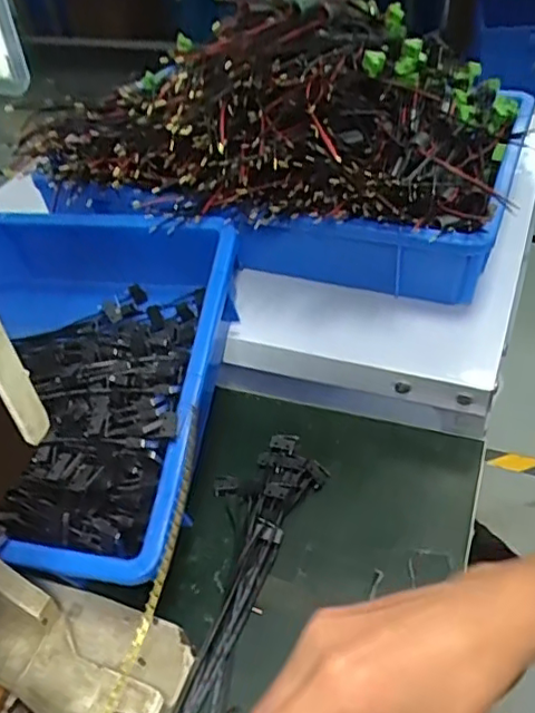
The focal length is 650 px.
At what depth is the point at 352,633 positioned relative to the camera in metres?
0.285

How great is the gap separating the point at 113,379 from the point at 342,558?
0.677 feet

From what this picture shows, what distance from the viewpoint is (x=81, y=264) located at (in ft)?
1.914

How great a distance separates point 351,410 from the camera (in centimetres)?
55.2

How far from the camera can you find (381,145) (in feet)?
1.771

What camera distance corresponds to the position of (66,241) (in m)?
0.569

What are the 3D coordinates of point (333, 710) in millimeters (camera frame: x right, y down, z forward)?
(27, 146, 262)

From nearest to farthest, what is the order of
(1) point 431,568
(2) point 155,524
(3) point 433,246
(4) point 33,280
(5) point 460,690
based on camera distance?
(5) point 460,690 → (2) point 155,524 → (1) point 431,568 → (3) point 433,246 → (4) point 33,280

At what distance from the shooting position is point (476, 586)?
0.311 m

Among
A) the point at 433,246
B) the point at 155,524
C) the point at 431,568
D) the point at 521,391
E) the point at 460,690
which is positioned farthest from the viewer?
the point at 521,391

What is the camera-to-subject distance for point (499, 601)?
0.301 metres

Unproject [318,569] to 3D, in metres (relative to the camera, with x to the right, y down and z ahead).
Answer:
(0.036, 0.151, 0.455)

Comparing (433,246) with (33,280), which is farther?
(33,280)

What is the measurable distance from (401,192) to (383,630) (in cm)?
31.8

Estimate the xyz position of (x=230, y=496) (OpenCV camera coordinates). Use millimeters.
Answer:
(-29, 108, 499)

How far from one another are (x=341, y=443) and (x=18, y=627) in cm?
26.5

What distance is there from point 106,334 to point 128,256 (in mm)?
70

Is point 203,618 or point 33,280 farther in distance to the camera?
point 33,280

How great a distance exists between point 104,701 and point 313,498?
0.200 m

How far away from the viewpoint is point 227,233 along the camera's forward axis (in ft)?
1.707

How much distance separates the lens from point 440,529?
0.465 m

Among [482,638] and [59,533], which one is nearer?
[482,638]

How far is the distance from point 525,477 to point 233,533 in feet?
3.303
